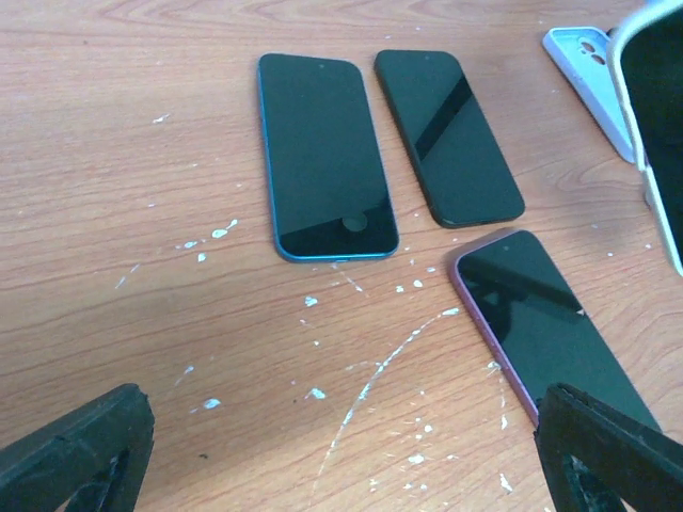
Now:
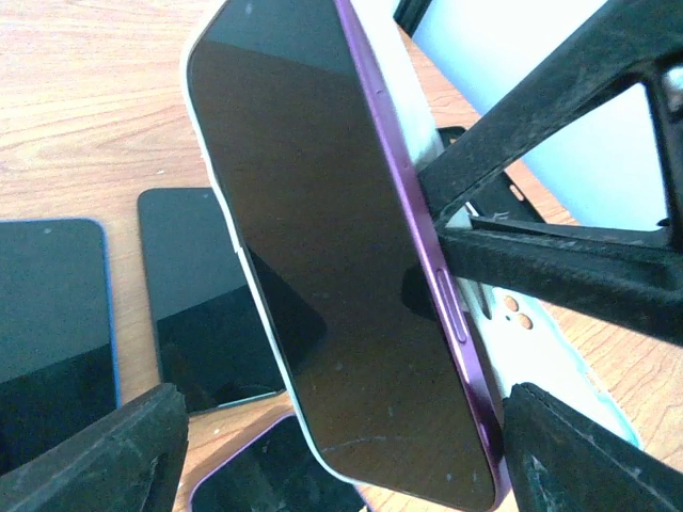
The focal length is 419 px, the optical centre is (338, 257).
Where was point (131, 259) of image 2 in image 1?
[378, 100]
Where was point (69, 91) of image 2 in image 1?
out of view
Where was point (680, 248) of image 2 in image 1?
moved
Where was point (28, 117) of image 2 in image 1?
out of view
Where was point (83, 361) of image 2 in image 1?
[363, 163]
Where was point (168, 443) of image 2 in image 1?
on the gripper
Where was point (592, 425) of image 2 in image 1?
on the gripper
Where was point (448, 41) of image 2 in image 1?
out of view
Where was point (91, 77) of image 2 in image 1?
out of view
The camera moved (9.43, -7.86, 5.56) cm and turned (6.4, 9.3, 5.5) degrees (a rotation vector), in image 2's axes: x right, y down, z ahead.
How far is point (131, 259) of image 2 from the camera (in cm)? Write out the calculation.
Match in image 1: (378, 100)
Lens distortion: small
With the camera's turn undone = (378, 100) rotated by (-6.4, -9.3, -5.5) degrees = (297, 152)
Disparity in x = 297 - 131 = 166 px
Pixels from centre = 297 - 338 = -41 px
Depth = (focal length · move right - pixels from centre · move ahead) / disparity = (419 · 9.43 - (-41) · 5.56) / 166 = (3951.17 - (-227.96)) / 166 = 4179.13 / 166 = 25.2 cm
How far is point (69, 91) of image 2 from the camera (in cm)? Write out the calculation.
Match in image 1: out of view, so can't triangulate
Depth by eye ≈ 30.5 cm
